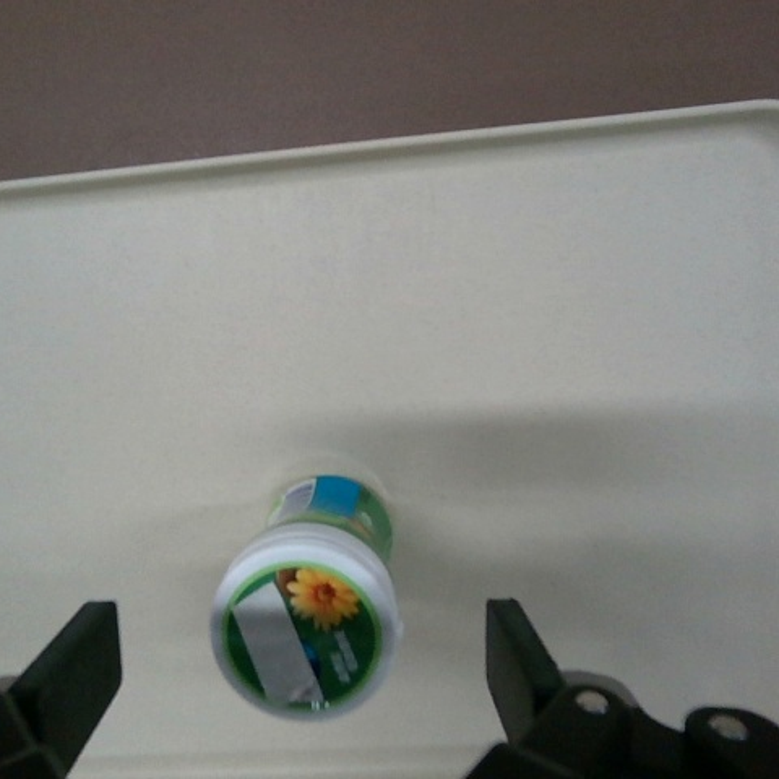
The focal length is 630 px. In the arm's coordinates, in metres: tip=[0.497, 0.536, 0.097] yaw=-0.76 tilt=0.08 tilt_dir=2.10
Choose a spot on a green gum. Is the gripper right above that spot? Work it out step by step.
Green gum: at (305, 609)
Going straight down, the gripper lands at: (316, 573)
Error right in the image ~ -0.003 m
Error up in the image ~ -0.011 m
Image right, in the arm's axes = (cos(yaw), sin(yaw)) = (cos(-0.76), sin(-0.76)) = (0.725, -0.689)
Image up, in the arm's axes = (-sin(yaw), cos(yaw)) = (0.689, 0.725)
Move = error right * image right + error up * image up = -0.003 * (0.725, -0.689) + (-0.011) * (0.689, 0.725) = (-0.010, -0.006) m
New position = tip + move = (0.497, 0.536) + (-0.010, -0.006) = (0.487, 0.530) m
Length of the move = sqrt((-0.010)**2 + (-0.006)**2) = 0.012 m
Lined up (within 0.02 m)? 0.012 < 0.02, so yes
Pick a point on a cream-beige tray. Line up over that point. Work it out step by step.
Cream-beige tray: at (598, 310)
Going straight down, the gripper lands at: (316, 573)
Error right in the image ~ 0.101 m
Error up in the image ~ 0.072 m
Image right, in the arm's axes = (cos(yaw), sin(yaw)) = (cos(-0.76), sin(-0.76)) = (0.725, -0.689)
Image up, in the arm's axes = (-sin(yaw), cos(yaw)) = (0.689, 0.725)
Move = error right * image right + error up * image up = 0.101 * (0.725, -0.689) + 0.072 * (0.689, 0.725) = (0.123, -0.017) m
New position = tip + move = (0.497, 0.536) + (0.123, -0.017) = (0.620, 0.519) m
Length of the move = sqrt(0.123**2 + (-0.017)**2) = 0.124 m
Lined up before moving (within 0.02 m)? 0.124 >= 0.02, so no
